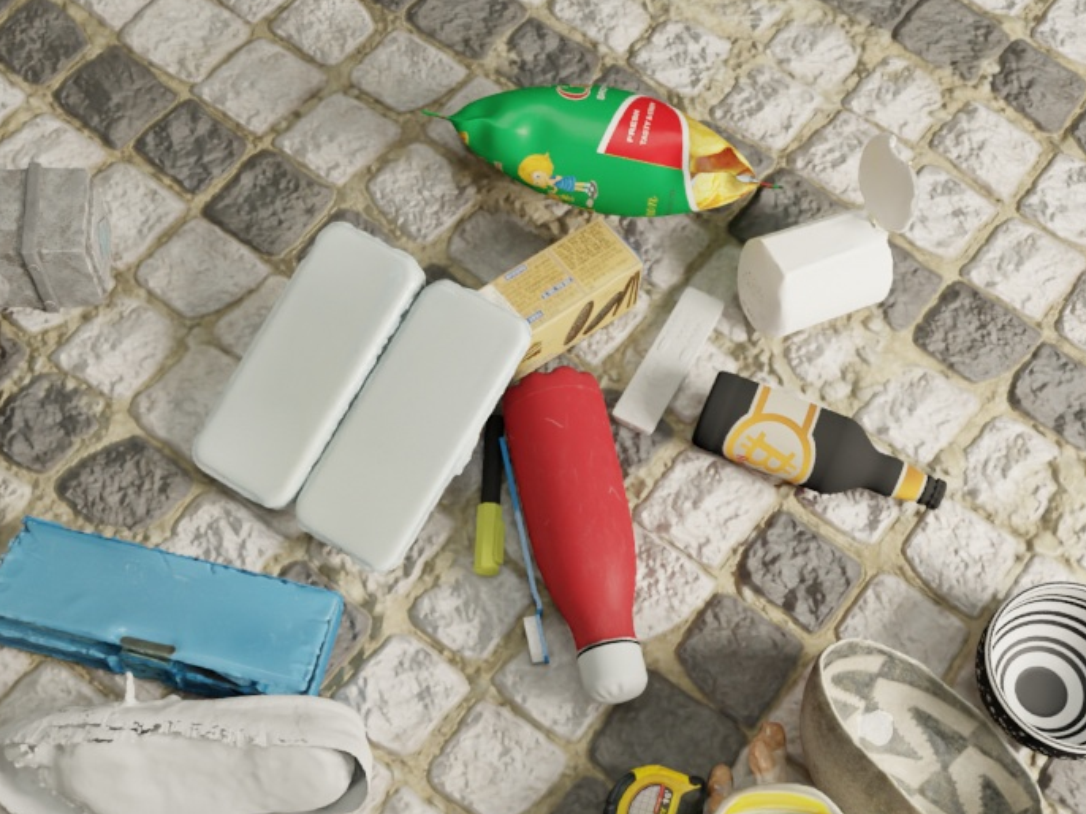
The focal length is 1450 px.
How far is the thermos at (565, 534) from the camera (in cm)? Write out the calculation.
Edge pixels: (546, 370), (617, 704)
Physical span across the view: about 23.7 cm
Span in pixels = sqrt((617 - 546)^2 + (704 - 370)^2) = 341 px
Distance from the camera = focal length * physical span / span in pixels = 1450 * 23.7 / 341 = 100.8 cm
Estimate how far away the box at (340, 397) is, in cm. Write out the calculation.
Edge pixels: (450, 280), (305, 531)
Physical span across the view: about 20.3 cm
Span in pixels = sqrt((450 - 305)^2 + (531 - 280)^2) = 290 px
Distance from the camera = focal length * physical span / span in pixels = 1450 * 20.3 / 290 = 101.5 cm
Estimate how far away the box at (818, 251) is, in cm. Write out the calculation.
Edge pixels: (746, 317), (914, 176)
Physical span across the view: about 16.1 cm
Span in pixels = sqrt((914 - 746)^2 + (317 - 176)^2) = 219 px
Distance from the camera = focal length * physical span / span in pixels = 1450 * 16.1 / 219 = 106.6 cm
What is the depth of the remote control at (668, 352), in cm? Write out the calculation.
Edge pixels: (708, 293), (628, 427)
Physical span across the view: about 11.7 cm
Span in pixels = sqrt((708 - 628)^2 + (427 - 293)^2) = 156 px
Distance from the camera = focal length * physical span / span in pixels = 1450 * 11.7 / 156 = 108.8 cm
